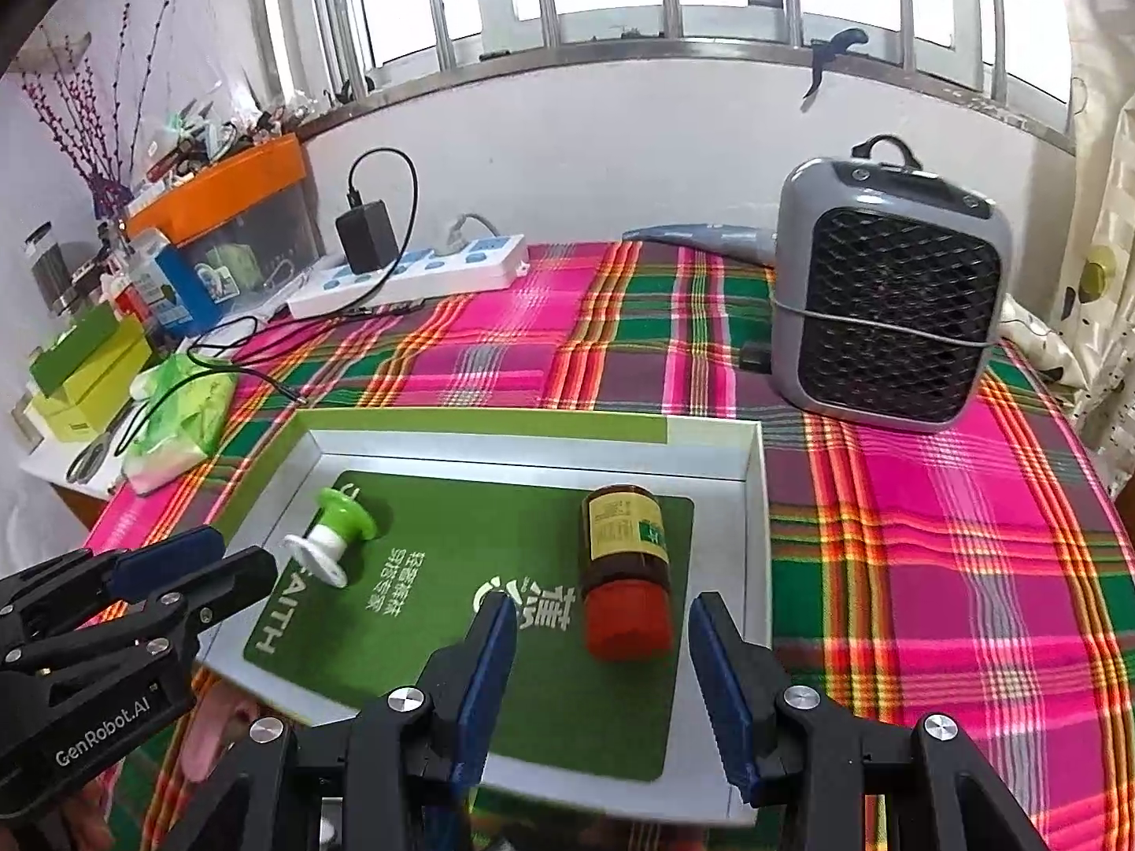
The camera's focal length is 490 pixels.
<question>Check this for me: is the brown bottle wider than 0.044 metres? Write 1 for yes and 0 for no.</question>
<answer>0</answer>
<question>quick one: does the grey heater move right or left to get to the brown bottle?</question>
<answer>Left.</answer>
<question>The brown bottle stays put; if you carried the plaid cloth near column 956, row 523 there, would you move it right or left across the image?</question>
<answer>Left.</answer>
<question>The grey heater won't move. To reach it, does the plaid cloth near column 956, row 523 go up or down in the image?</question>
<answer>Up.</answer>
